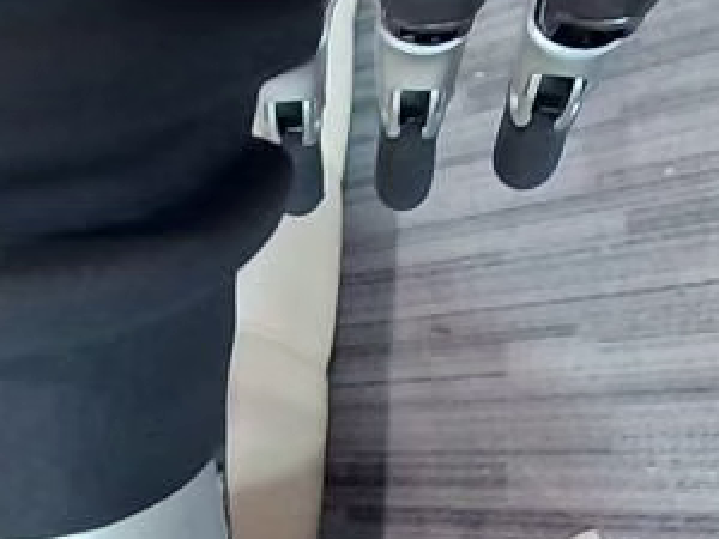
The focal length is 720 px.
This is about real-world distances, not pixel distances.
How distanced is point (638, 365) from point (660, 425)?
0.052 meters

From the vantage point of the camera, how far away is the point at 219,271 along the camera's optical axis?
0.205 ft

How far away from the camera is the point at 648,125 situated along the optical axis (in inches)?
27.70

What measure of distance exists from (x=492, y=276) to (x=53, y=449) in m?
0.676

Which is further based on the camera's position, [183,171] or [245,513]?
[245,513]

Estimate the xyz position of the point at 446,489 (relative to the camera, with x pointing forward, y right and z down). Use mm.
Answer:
(653, 79, 201)

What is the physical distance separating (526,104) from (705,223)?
0.543 metres

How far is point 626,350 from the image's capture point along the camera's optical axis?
634 mm

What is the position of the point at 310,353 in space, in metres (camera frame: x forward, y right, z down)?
(0.688, -0.048, 0.081)

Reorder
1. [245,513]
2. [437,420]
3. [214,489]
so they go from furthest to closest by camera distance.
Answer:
[437,420], [245,513], [214,489]

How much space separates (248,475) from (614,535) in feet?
0.971

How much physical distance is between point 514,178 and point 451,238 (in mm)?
565

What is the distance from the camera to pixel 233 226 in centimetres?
6.3

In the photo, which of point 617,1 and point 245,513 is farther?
point 245,513

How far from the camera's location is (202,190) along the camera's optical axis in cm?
6.0

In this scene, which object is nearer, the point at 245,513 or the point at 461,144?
the point at 245,513

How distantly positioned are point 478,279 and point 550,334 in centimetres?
9.2

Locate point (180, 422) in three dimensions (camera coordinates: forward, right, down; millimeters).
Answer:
(64, -16, 14)

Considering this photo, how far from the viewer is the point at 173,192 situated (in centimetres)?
5.8

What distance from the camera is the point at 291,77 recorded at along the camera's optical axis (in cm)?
14.3

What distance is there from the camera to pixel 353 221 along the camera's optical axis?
0.821m

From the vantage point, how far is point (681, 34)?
72.4cm

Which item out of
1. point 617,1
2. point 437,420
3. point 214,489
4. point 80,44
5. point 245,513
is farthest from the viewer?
point 437,420
